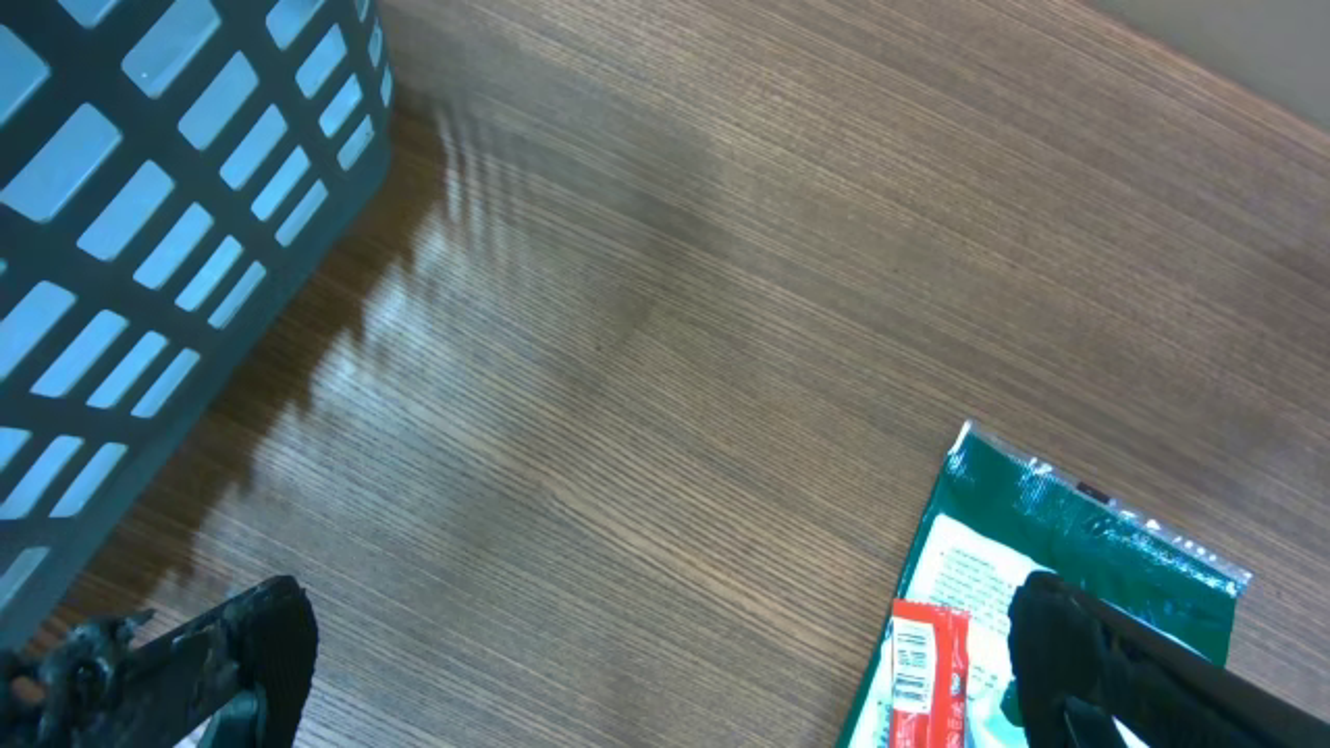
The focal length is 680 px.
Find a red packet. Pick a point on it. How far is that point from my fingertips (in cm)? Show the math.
Where the fingertips would meet: at (661, 614), depth ≈ 9.5 cm
Red packet: at (929, 655), depth ≈ 27.4 cm
Ahead = object depth − fingertip depth = 27.4 − 9.5 = 17.9 cm
Right of the fingertips ≈ 10.8 cm
Down from the fingertips ≈ 8.1 cm
Distance = √(ahead² + right² + down²) = √(17.9² + 10.8² + 8.1²) = 22.4 cm
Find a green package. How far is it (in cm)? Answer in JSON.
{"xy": [1019, 520], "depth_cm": 29.3}
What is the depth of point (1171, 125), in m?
0.364
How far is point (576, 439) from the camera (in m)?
0.286
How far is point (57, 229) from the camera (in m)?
0.154
